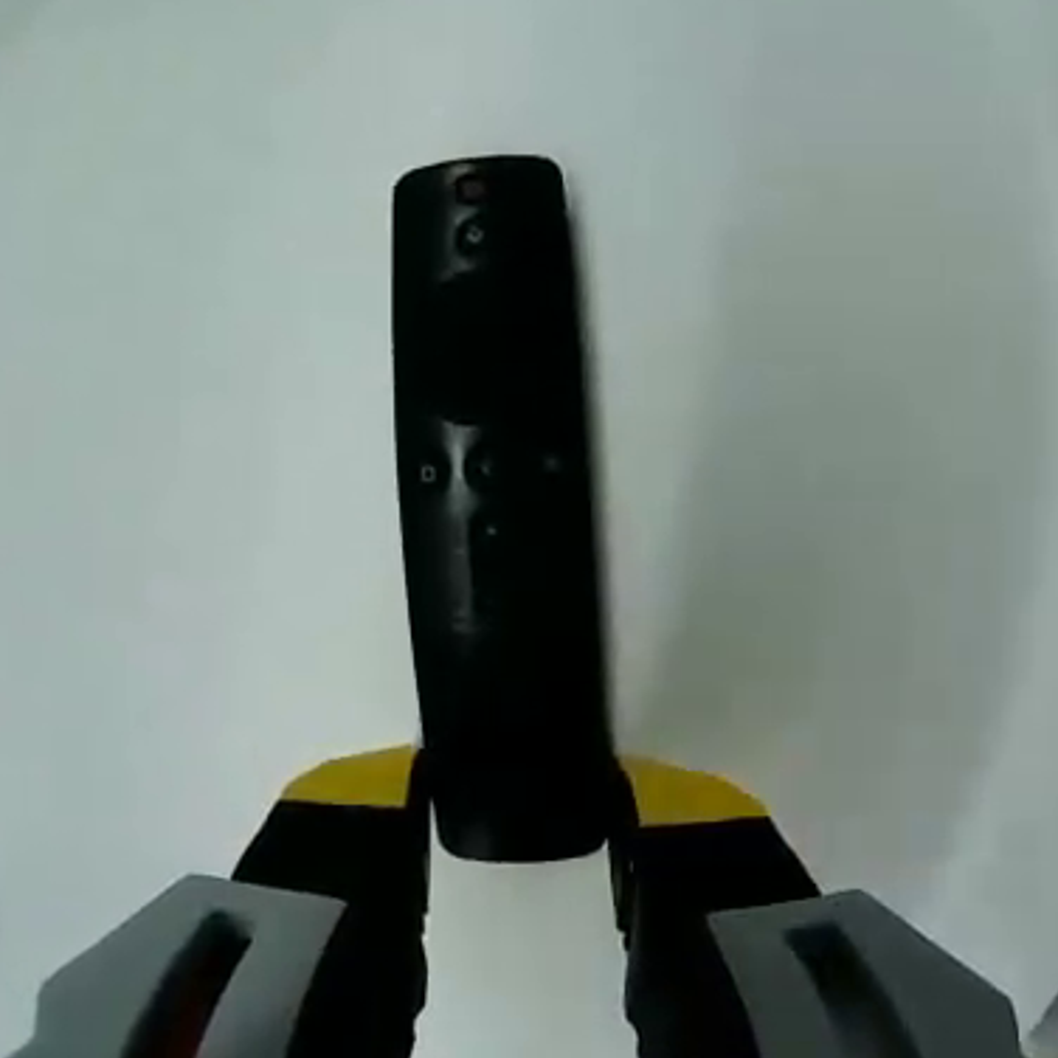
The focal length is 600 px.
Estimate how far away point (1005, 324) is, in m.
0.119
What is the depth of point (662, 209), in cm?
12.6
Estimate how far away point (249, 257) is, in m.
0.131
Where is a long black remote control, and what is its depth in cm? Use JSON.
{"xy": [491, 395], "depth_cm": 10.3}
